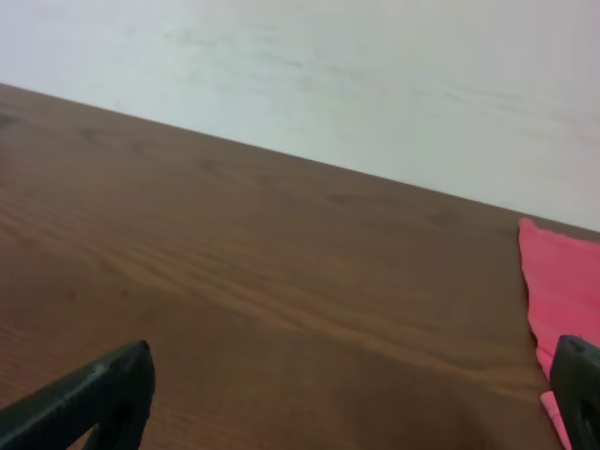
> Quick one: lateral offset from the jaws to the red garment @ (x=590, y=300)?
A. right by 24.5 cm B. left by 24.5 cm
A. right by 24.5 cm
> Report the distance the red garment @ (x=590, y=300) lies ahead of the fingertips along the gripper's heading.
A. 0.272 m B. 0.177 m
A. 0.272 m
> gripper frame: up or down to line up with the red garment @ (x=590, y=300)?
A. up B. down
B. down
